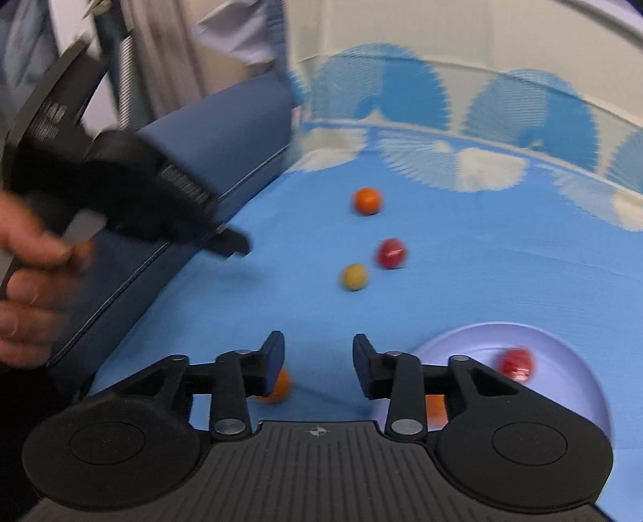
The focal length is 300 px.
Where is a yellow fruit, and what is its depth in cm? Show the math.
Position in the image: (354, 276)
Edge pixels: (340, 277), (368, 277)
Apparent span = 368 - 340 = 28 px
True span ≈ 2.8 cm
Distance from the camera = focal length · true span / apparent span = 300 · 2.8 / 28 = 30.0 cm
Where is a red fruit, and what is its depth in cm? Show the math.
Position in the image: (391, 253)
Edge pixels: (376, 253), (407, 253)
Apparent span = 407 - 376 = 31 px
True span ≈ 3.3 cm
Distance from the camera = focal length · true span / apparent span = 300 · 3.3 / 31 = 31.9 cm
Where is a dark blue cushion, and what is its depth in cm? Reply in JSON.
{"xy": [217, 133], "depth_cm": 40.1}
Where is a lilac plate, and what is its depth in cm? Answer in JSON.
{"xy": [560, 345], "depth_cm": 18.4}
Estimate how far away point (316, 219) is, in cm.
40.5
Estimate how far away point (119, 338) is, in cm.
29.2
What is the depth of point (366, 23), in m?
0.410
